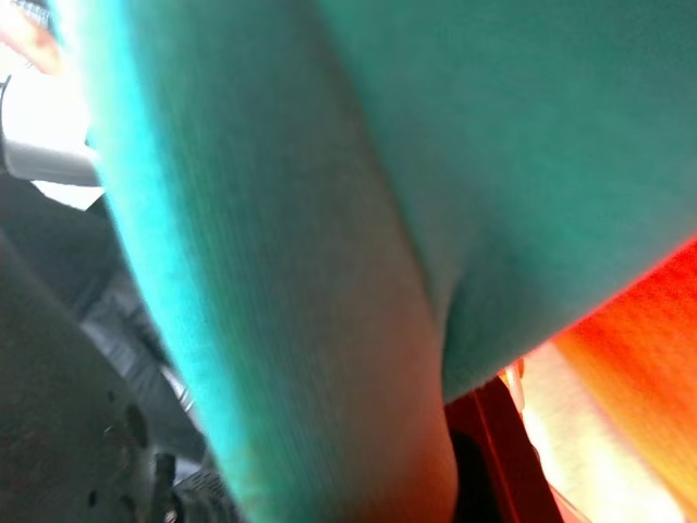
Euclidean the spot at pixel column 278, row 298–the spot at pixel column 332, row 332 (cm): 0.8
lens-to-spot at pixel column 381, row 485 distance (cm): 5.5
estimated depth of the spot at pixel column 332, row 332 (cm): 5.1
